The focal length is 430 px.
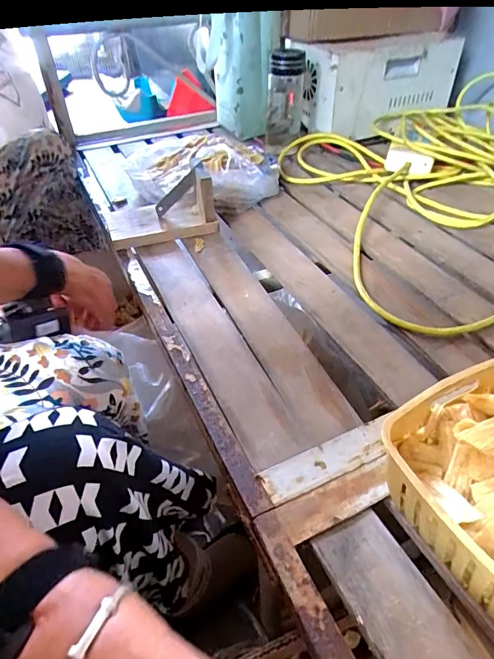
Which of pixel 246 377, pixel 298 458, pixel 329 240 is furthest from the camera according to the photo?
pixel 329 240

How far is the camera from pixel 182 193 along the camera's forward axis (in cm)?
65.2

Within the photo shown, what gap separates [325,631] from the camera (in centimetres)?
28.8

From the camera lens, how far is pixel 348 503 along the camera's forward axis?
0.351 meters

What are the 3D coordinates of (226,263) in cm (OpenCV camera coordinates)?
(-2.9, -9.4, 61.9)

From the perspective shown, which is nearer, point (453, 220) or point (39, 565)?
point (39, 565)

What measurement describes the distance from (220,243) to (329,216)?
17.6 centimetres

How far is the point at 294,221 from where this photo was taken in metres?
0.683

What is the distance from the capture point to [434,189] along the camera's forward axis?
29.60 inches

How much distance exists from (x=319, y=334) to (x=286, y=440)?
1.587 feet

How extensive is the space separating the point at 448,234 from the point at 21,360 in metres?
0.602

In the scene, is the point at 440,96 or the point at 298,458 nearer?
the point at 298,458

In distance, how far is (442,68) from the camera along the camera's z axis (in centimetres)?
88.9

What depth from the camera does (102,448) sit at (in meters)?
0.322

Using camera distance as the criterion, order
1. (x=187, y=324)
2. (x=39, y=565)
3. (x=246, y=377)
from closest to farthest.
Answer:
(x=39, y=565), (x=246, y=377), (x=187, y=324)

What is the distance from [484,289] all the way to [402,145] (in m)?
0.339

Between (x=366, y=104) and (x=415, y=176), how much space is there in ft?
0.742

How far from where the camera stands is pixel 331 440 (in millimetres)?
396

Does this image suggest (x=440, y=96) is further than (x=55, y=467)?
Yes

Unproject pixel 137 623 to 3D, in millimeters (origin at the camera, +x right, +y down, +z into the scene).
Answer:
(-49, 131, 194)

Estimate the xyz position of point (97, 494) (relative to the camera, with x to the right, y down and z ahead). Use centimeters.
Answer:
(-10.5, 11.5, 30.5)

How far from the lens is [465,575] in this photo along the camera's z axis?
285 mm

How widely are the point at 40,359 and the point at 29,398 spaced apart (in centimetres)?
3.5
